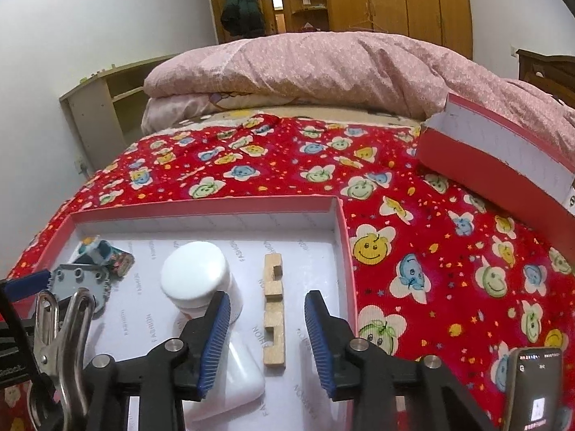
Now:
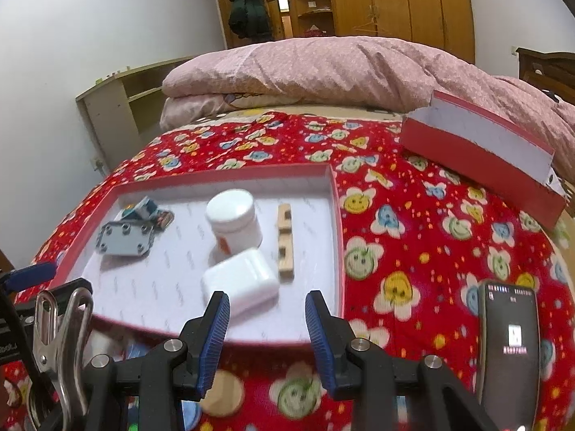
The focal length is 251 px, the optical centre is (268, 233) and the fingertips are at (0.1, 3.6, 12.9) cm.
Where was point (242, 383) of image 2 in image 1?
out of view
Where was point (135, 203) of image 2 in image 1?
[91, 239]
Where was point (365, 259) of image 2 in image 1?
[383, 338]
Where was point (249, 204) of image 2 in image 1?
[222, 268]
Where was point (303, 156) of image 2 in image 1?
[297, 173]
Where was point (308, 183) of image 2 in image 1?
[306, 218]
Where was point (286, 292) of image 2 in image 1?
[274, 387]
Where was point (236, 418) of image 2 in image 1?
out of view
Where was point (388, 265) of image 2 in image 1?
[411, 347]
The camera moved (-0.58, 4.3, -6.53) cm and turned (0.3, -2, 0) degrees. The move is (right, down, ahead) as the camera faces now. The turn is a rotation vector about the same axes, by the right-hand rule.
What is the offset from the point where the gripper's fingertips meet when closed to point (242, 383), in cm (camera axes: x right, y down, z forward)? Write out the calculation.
Match in image 1: out of view, so can't triangulate
Depth ≈ 14.7 cm
Right of the camera ≈ -1.8 cm
Down from the camera ≈ 10.1 cm
Offset = (right, down, depth) - fingertips = (-1.8, 10.1, 14.7) - (0.1, 3.6, 12.9) = (-1.9, 6.5, 1.8) cm
Would closing now pinch that exact spot? no
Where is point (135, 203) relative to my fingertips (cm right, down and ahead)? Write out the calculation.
Match in image 1: (91, 239)
Lens distortion: too large to triangulate
Depth ≈ 29.8 cm
Right of the camera ≈ -17.7 cm
Down from the camera ≈ -3.9 cm
Offset = (right, down, depth) - fingertips = (-17.7, -3.9, 29.8) - (0.1, 3.6, 12.9) = (-17.8, -7.5, 16.9) cm
Would closing now pinch that exact spot? no
